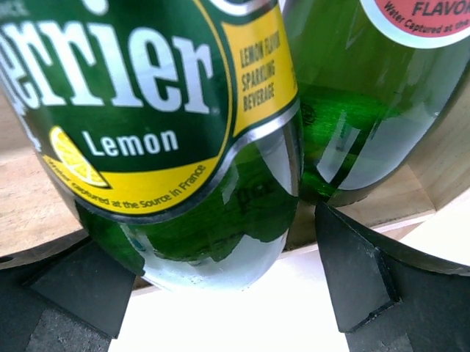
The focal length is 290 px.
How far to the left or right of where the gripper is pointing is the lemon bottle? Answer in m. A rough figure will do. -> left 0.01 m
